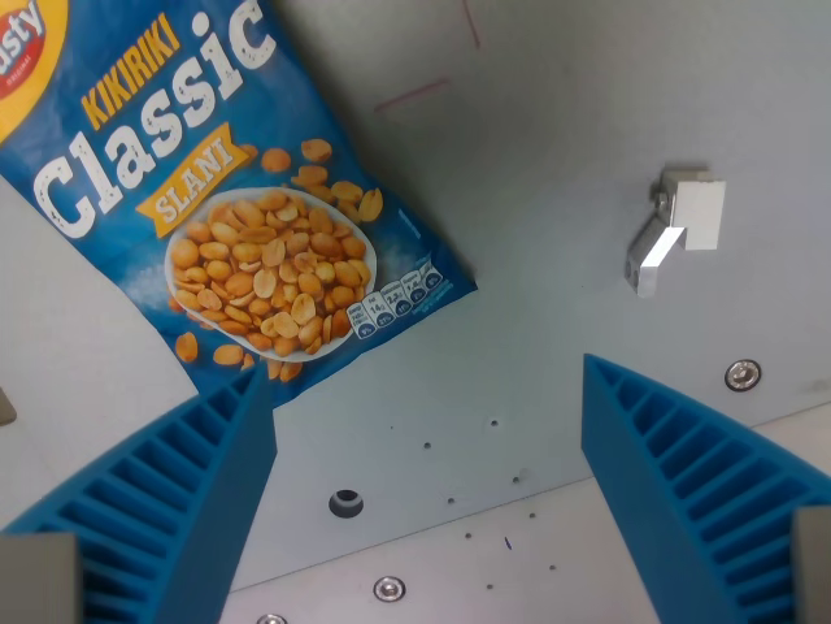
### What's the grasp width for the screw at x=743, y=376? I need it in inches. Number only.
0.7

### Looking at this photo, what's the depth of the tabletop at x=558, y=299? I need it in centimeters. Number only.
37.1

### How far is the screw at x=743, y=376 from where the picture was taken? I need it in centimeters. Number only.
39.0

